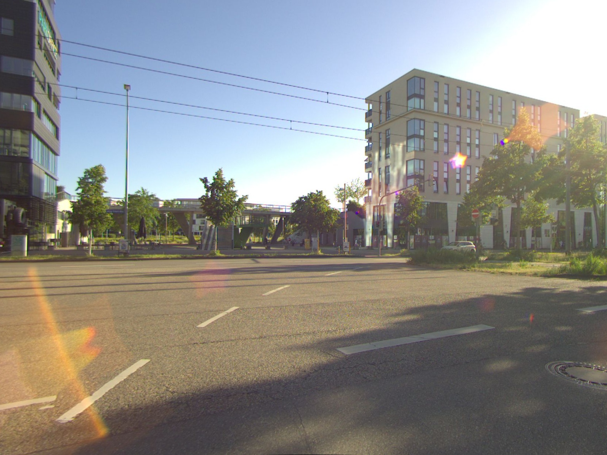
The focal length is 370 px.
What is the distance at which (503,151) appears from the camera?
83.3 ft

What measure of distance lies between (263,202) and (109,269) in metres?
56.9

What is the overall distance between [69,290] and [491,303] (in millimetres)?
9176

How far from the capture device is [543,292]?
9191 mm

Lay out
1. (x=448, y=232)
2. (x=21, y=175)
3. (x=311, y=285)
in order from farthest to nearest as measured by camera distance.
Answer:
1. (x=448, y=232)
2. (x=21, y=175)
3. (x=311, y=285)

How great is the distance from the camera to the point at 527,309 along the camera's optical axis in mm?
7223

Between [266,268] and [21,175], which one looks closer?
[266,268]

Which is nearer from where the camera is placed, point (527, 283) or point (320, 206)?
point (527, 283)

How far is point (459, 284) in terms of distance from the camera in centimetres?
1050

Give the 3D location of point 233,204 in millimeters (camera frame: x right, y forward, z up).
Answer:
(-5402, 29048, 1734)

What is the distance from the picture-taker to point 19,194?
3513cm

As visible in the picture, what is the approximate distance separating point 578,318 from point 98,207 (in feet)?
86.8

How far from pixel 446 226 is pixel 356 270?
47.1 meters

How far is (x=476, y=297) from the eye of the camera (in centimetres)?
845

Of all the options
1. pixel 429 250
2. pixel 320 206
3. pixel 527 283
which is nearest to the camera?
pixel 527 283

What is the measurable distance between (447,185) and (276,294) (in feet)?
175

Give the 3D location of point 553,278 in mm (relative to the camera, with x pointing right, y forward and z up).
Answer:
(8209, 12050, -1613)

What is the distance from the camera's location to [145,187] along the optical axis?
56153 mm

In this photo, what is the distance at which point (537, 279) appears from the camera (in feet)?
38.4

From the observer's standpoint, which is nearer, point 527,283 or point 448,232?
point 527,283

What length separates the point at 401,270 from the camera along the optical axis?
1401 centimetres

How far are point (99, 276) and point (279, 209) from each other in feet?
197

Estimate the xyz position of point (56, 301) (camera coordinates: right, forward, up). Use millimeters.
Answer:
(-4808, 7396, -1382)
